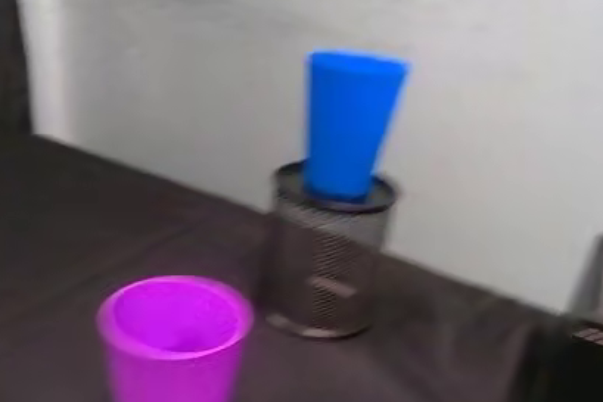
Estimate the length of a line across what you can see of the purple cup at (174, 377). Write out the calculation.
True size ≈ 5.7 cm
Edges: (106, 359), (231, 392)
Apparent size = √((231 - 106)² + (392 - 359)²) = 129 px
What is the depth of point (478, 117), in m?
0.723
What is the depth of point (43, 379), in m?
0.328
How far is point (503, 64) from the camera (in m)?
0.688
